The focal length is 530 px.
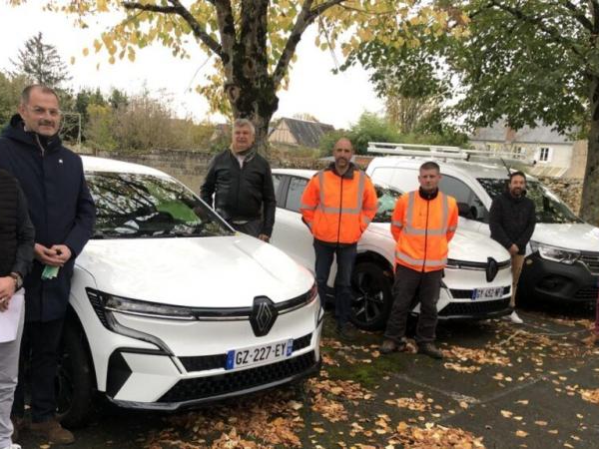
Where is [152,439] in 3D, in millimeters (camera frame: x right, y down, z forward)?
(-883, 1290, 3191)

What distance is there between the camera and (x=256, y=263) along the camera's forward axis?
145 inches

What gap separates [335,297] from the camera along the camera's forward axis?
17.3ft

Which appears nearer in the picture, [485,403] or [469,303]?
[485,403]

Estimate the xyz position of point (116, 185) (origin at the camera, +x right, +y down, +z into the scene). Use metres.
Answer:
(-1.45, -0.31, 4.22)

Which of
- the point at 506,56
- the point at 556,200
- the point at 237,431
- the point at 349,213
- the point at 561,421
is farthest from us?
the point at 506,56

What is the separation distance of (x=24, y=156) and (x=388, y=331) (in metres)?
3.43

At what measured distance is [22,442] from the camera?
3.07 metres

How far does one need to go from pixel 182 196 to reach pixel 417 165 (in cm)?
409

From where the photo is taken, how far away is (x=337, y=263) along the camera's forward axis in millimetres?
5178

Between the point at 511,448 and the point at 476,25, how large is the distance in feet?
27.2

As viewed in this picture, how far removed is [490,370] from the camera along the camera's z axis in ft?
15.8

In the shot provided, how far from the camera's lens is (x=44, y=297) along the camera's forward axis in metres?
2.94

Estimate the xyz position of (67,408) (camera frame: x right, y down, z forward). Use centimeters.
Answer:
(-138, 109, 316)

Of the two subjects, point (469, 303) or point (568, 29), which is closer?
point (469, 303)

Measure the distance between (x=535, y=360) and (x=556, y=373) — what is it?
0.30 metres

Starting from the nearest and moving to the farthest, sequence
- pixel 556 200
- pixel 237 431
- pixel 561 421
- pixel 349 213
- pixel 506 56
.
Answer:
1. pixel 237 431
2. pixel 561 421
3. pixel 349 213
4. pixel 556 200
5. pixel 506 56

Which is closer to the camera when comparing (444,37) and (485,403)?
(485,403)

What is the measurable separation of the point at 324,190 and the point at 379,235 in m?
0.83

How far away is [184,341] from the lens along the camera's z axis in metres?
2.96

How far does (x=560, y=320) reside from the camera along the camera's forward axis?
260 inches

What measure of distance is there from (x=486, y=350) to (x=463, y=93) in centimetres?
744

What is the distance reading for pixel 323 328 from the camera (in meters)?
5.46
